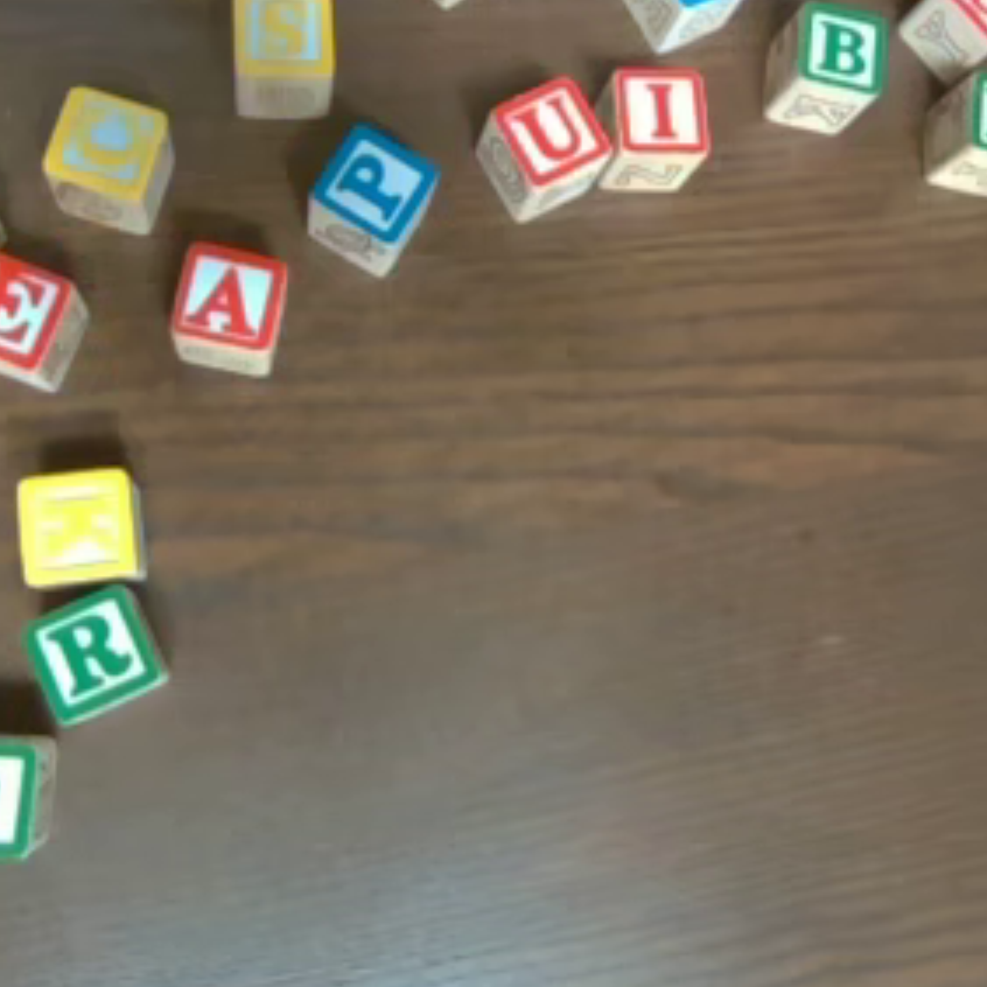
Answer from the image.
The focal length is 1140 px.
Calculate the distance from the yellow cube at (78, 505) to the yellow-faced cube at (110, 155).
10.5 cm
Tell me the width of the yellow cube at (78, 505) in the real world.
3.1 cm
